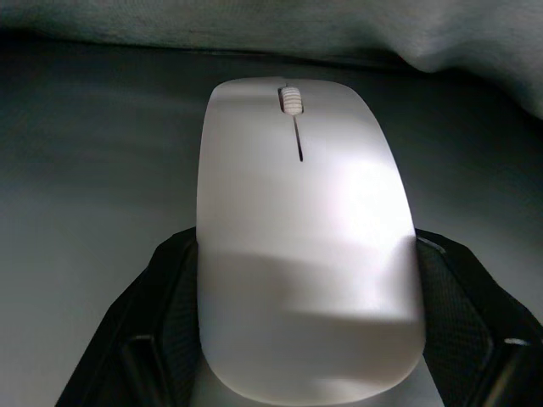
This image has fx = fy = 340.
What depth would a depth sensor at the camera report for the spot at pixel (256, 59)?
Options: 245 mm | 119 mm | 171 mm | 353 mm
171 mm
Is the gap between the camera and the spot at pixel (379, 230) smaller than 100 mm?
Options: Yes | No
Yes
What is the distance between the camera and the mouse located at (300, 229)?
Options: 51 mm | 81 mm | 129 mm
81 mm
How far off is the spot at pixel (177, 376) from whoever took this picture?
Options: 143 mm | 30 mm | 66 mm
66 mm
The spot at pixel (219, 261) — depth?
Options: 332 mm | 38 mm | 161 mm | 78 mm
78 mm
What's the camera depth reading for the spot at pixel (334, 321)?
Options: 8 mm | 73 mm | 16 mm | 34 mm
73 mm
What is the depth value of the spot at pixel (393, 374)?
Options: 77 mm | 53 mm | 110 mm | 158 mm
77 mm
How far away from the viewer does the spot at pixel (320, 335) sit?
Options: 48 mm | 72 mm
72 mm
